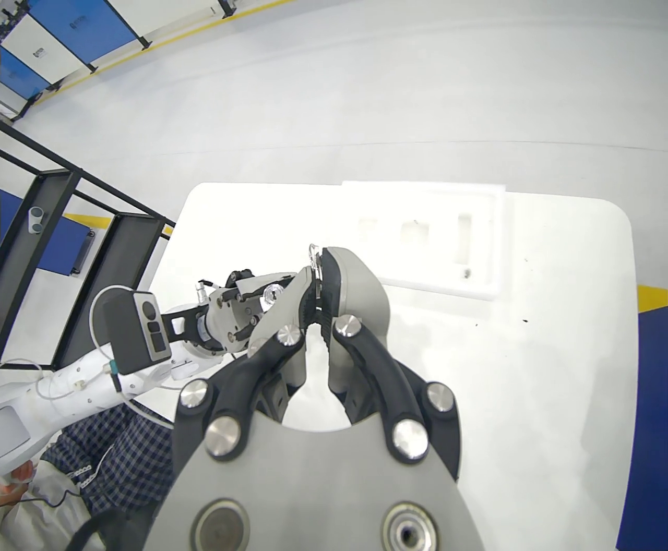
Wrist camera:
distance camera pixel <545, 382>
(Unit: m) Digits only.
0.357
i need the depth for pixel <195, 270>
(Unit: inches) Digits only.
25.4
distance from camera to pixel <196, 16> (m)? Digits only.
2.865
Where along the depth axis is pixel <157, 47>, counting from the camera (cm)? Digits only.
303.3
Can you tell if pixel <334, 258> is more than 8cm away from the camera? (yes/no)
Yes.
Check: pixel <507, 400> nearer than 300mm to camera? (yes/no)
No.
